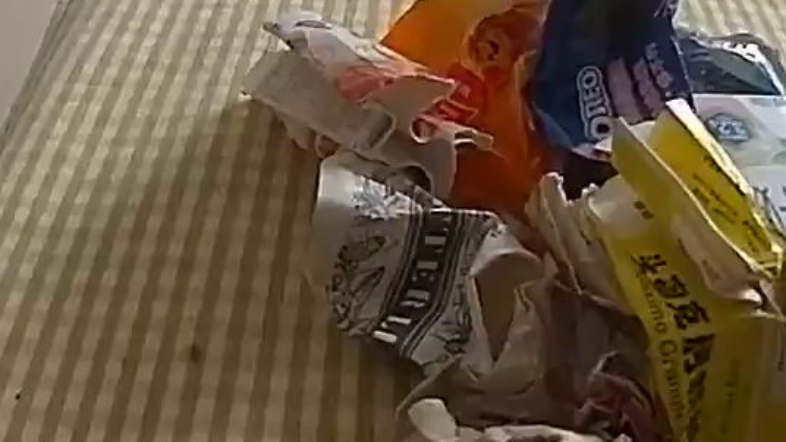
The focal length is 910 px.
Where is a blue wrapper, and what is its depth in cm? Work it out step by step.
Position in the image: (606, 49)
Edges: (549, 10), (675, 29)
Apparent size = √((675 − 549)² + (29 − 10)²) = 127 px
True size ≈ 4.3 cm
Distance from the camera = focal length × true size ÷ apparent size = 910 × 4.3 ÷ 127 = 30.8 cm
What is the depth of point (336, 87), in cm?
27.7
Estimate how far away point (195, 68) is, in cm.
35.1
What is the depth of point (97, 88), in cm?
33.5
